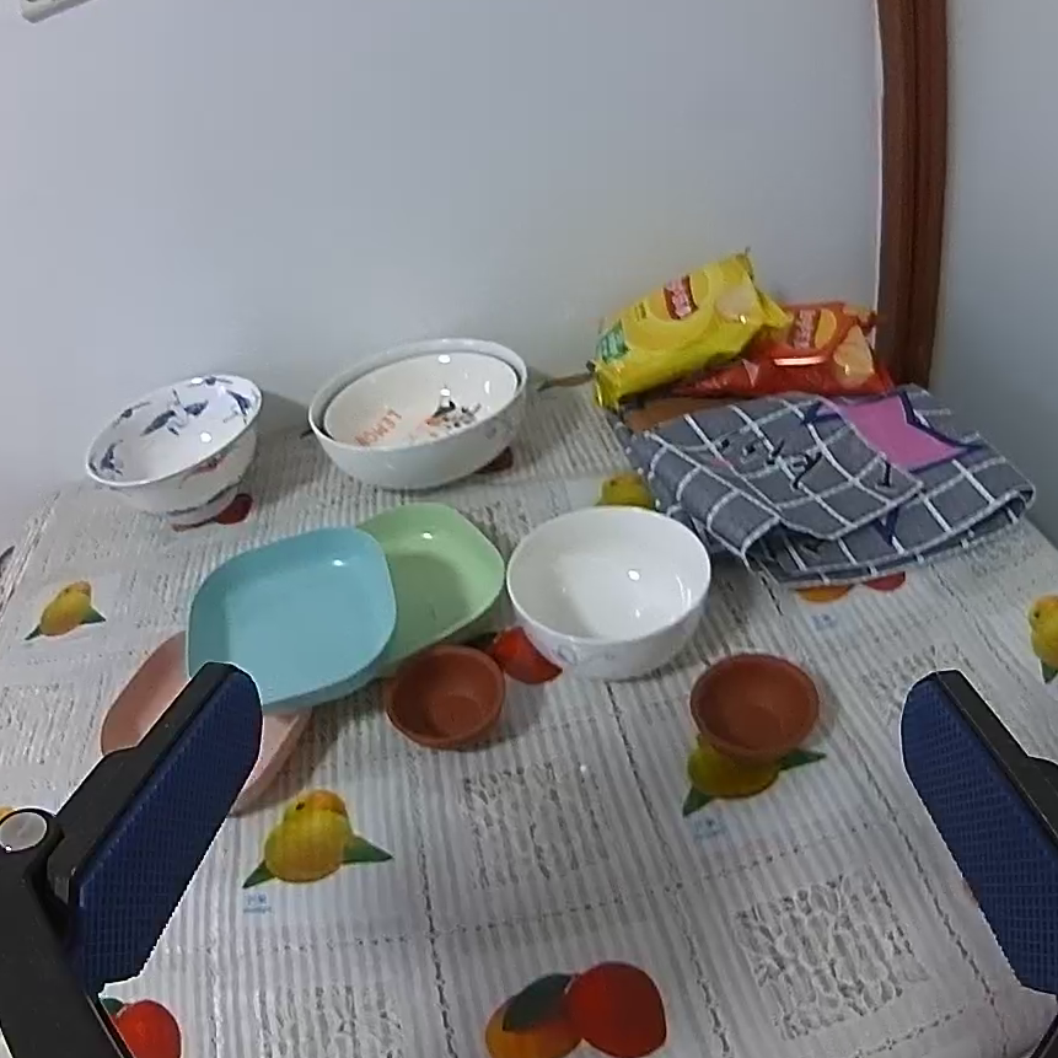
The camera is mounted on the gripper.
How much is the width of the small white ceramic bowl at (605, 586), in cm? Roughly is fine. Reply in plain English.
From the image, the width of the small white ceramic bowl at (605, 586) is estimated at 12 cm.
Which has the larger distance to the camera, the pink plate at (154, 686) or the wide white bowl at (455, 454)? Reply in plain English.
Of the pink plate at (154, 686) and the wide white bowl at (455, 454), the one sitting further away is the wide white bowl.
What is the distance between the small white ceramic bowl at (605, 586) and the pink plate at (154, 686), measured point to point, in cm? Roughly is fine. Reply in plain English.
The direct distance between the small white ceramic bowl at (605, 586) and the pink plate at (154, 686) works out to 32 cm.
